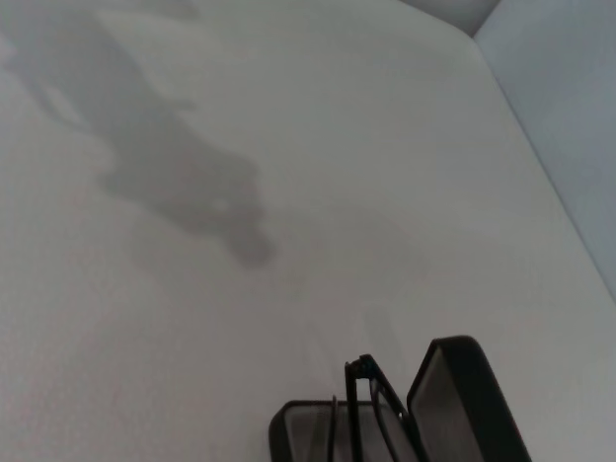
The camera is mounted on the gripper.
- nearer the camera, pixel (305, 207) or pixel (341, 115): pixel (305, 207)
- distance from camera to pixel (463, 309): 14 inches
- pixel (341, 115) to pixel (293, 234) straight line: 5 inches
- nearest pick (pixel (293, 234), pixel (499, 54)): pixel (293, 234)
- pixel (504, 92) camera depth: 23 inches
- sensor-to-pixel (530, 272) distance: 16 inches
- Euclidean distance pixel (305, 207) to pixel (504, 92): 13 inches
